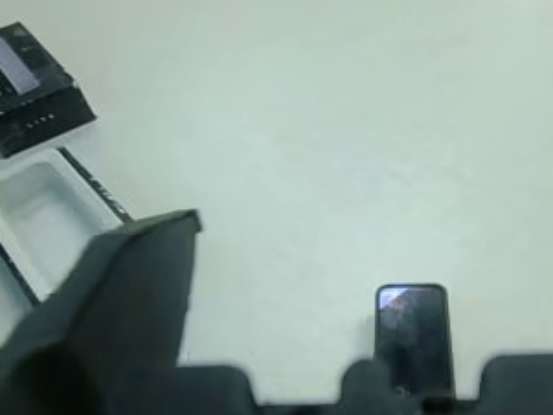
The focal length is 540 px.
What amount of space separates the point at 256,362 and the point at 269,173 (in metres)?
0.112

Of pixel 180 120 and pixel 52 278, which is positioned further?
pixel 180 120

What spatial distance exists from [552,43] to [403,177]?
16.2 cm

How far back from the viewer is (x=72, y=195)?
0.274 metres

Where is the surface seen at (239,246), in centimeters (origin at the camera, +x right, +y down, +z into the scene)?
(-1.7, 1.9, 26.1)

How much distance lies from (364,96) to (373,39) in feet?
0.225

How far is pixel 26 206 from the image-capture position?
299 millimetres

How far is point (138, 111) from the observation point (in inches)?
14.18

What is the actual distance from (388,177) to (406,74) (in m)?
0.098

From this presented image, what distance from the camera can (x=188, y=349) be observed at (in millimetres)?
225

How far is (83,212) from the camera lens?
266 mm

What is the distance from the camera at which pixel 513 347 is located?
194 mm

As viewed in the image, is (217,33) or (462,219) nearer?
(462,219)

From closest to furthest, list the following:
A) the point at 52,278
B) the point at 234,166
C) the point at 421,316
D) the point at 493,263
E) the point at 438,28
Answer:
the point at 421,316
the point at 493,263
the point at 52,278
the point at 234,166
the point at 438,28

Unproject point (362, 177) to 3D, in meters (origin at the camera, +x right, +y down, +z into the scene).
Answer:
(0.044, -0.016, 0.279)

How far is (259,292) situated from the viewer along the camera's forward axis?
238mm

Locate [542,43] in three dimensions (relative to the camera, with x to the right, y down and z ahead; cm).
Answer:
(17.4, -10.9, 33.9)

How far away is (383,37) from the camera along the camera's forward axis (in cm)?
37.8

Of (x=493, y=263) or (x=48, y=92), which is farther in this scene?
(x=48, y=92)

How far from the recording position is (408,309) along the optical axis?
0.192 metres

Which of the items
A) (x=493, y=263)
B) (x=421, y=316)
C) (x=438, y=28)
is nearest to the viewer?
(x=421, y=316)

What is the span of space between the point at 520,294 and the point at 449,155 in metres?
0.095

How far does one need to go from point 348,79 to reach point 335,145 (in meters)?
0.066
